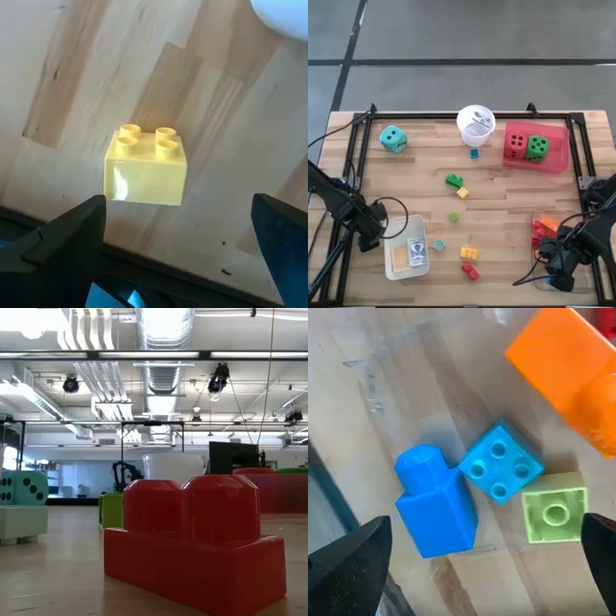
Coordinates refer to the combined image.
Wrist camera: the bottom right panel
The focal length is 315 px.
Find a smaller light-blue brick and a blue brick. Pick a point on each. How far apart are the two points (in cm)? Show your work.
Smaller light-blue brick: at (500, 463), depth ≈ 16.0 cm
Blue brick: at (436, 503), depth ≈ 16.6 cm
Difference across the image ≈ 3.9 cm
Depth difference = 16.6 - 16.0 = 0.6 cm
Distance = √(difference across the image² + depth difference²) = √(3.9² + 0.6²) = 3.9 cm
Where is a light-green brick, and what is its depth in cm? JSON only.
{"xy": [555, 511], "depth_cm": 16.7}
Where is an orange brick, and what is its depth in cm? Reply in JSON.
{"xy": [591, 379], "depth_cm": 11.7}
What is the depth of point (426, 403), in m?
0.178
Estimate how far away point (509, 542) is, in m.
0.208
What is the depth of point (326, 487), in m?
0.218
